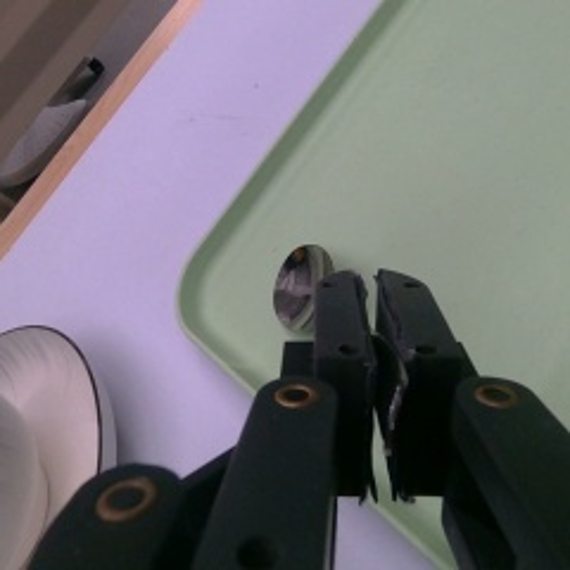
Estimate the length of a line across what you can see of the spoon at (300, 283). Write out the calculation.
Actual span ≈ 3.6 cm
Endpoints: (285, 325), (315, 245)
Span in pixels = √((315 - 285)² + (325 - 245)²) = 85 px
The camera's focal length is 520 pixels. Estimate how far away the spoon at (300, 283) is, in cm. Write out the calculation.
Distance from the camera = focal length × actual span / span in pixels = 520 × 3.6 / 85 = 22.0 cm
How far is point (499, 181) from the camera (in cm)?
20.3
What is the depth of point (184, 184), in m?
0.31
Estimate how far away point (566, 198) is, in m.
0.19
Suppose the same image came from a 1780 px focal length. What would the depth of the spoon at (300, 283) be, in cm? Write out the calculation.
Distance from the camera = focal length × actual span / span in pixels = 1780 × 3.6 / 85 = 75.4 cm
